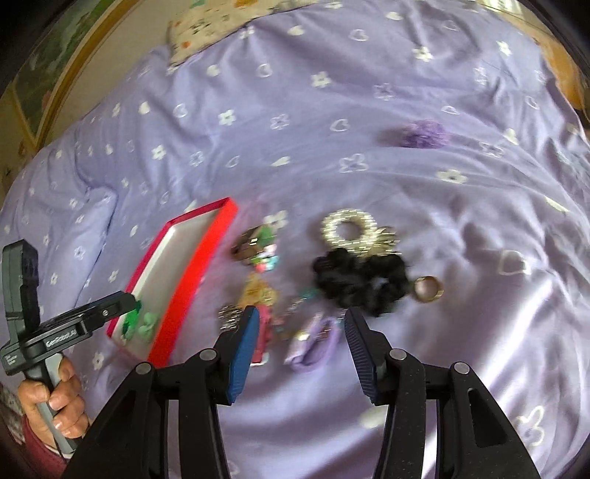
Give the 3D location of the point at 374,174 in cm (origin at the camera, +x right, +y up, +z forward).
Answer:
(9.8, 10.3, 27.6)

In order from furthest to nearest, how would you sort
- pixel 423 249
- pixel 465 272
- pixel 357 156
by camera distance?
pixel 357 156 → pixel 423 249 → pixel 465 272

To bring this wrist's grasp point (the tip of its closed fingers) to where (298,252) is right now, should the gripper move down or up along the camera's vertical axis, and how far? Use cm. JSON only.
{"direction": "up", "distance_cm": 3.6}

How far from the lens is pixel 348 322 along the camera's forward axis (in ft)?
0.350

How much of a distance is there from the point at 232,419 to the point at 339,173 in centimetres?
31.7

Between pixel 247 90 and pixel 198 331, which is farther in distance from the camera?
pixel 247 90

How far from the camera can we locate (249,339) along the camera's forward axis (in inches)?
3.74

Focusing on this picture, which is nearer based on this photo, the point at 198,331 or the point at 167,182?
the point at 198,331

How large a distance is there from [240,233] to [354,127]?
289 millimetres

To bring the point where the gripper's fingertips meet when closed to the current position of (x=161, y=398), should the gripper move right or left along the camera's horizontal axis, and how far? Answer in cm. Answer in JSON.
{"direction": "left", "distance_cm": 5.1}

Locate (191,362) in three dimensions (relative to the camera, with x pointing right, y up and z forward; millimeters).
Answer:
(-40, -40, 70)

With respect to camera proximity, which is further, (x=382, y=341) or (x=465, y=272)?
(x=465, y=272)

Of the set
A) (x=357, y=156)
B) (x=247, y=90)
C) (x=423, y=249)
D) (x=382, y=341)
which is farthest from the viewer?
(x=247, y=90)

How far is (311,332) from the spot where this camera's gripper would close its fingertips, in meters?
0.047

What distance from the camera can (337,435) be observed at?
0.367ft

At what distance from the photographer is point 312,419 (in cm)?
12.7

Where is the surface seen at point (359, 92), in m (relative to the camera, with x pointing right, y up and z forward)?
(0.129, 0.346, 0.390)

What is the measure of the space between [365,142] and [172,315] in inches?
15.28

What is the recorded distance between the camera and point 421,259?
18.7 centimetres

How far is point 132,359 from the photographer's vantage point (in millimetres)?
235

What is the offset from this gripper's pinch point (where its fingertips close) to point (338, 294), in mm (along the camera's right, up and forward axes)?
(30, 3, 50)

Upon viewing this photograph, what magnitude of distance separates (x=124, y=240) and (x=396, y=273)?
2.327 feet

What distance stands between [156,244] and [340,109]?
0.488 meters

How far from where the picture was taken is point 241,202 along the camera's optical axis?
1.238 feet

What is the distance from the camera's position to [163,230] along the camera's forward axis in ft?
1.436

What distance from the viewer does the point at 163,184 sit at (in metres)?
0.548

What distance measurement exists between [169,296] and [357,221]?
0.953 ft
